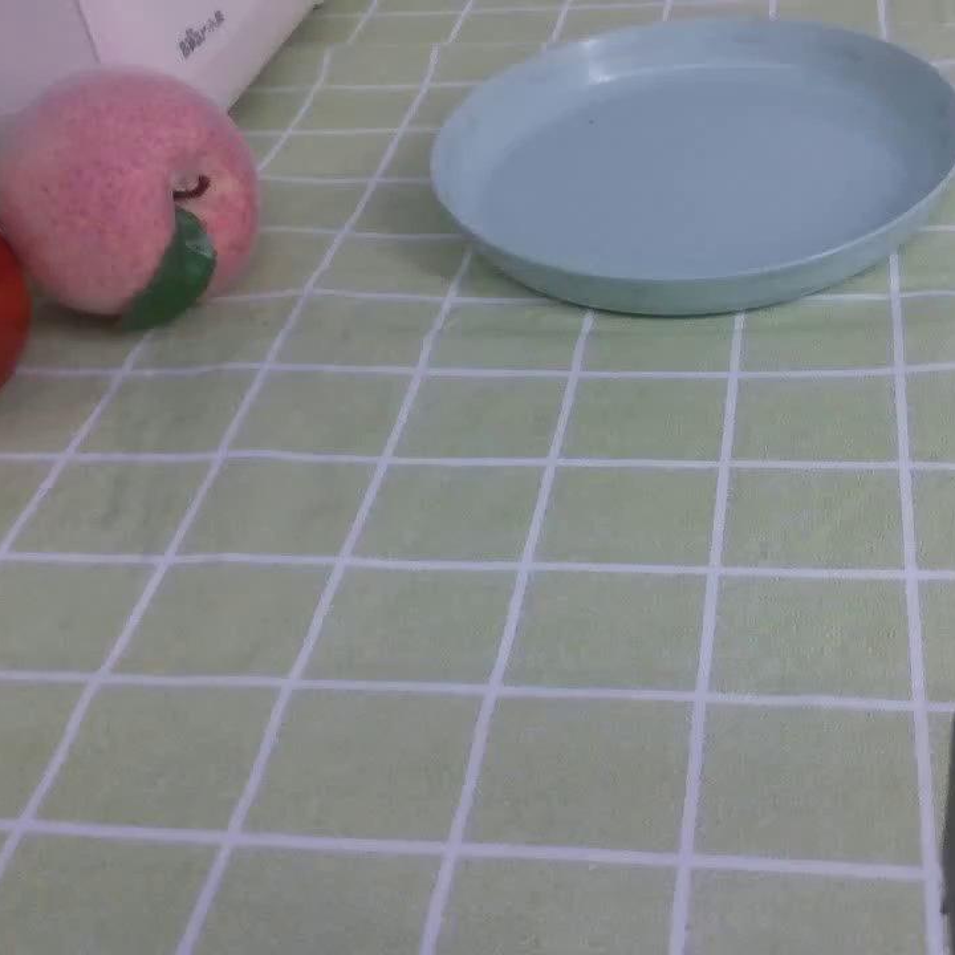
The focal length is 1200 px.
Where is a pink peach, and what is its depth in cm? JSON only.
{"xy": [121, 147], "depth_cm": 35.4}
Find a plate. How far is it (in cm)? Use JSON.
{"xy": [693, 167], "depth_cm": 43.8}
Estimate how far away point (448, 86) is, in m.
0.51
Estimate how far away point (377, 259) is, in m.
0.42
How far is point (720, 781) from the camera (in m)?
0.25
